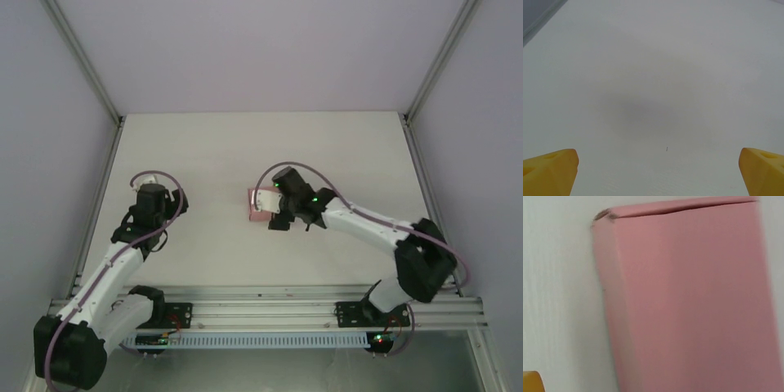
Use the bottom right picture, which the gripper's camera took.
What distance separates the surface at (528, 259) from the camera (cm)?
Close to 17.8cm.
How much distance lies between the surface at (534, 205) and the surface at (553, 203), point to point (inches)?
It comes to 0.4in.
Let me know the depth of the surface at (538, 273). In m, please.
Roughly 0.180m from the viewpoint.
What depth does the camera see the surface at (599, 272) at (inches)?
About 7.5in from the camera.
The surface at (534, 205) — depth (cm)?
Depth: 17.8cm.
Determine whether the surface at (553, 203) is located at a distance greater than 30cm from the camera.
No
